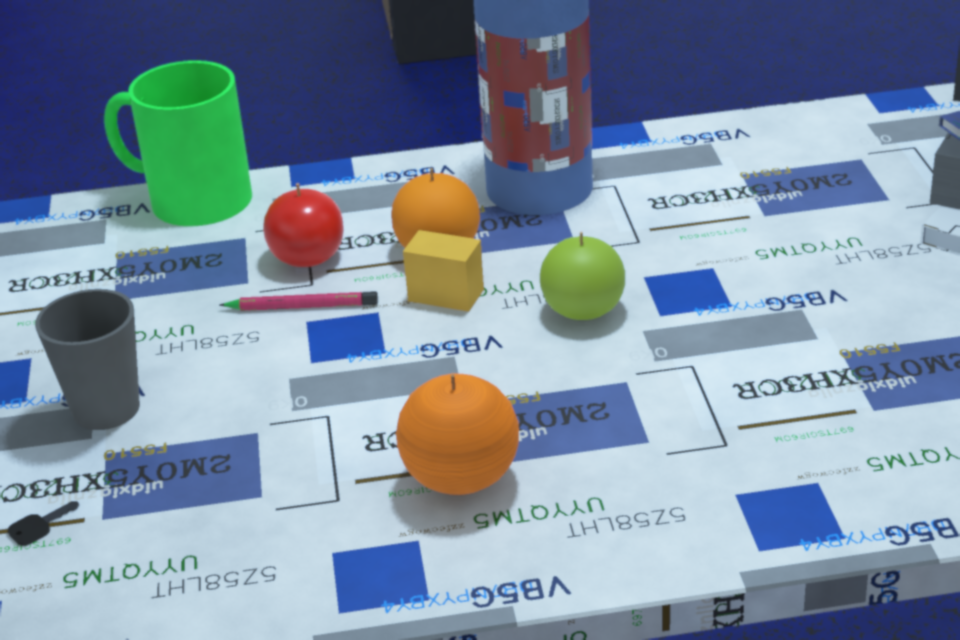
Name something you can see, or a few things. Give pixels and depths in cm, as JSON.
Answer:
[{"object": "key", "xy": [37, 525], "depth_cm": 107.1}, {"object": "block", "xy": [443, 270], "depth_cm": 123.2}]

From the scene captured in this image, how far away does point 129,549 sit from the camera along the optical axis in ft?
3.451

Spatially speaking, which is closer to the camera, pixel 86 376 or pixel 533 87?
pixel 86 376

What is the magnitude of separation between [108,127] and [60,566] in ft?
1.526

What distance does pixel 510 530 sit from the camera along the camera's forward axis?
104.6cm

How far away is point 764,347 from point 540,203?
0.247 meters

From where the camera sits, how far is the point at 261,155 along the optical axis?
116.92 inches

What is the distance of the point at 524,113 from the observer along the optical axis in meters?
1.300

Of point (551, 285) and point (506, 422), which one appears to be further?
point (551, 285)

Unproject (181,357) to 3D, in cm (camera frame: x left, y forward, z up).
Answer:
(21.6, 121.9, -2.7)

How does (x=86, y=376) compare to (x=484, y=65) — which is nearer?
(x=86, y=376)

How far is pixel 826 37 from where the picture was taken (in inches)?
126.84

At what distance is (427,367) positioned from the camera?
119.1cm

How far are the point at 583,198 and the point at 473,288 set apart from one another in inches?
6.51

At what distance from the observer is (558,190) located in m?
1.341

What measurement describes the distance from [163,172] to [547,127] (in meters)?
0.309

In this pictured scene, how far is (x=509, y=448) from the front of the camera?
3.444ft

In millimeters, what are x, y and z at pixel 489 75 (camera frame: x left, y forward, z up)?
(-7, 1300, 189)
